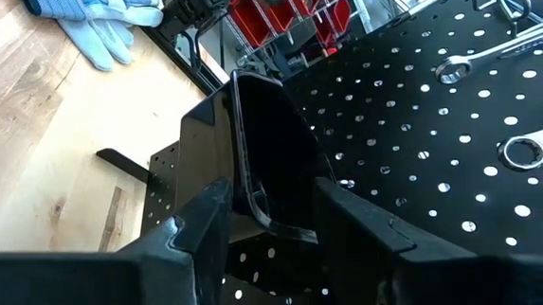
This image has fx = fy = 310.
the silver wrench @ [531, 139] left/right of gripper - right
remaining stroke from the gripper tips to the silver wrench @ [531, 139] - 5.9cm
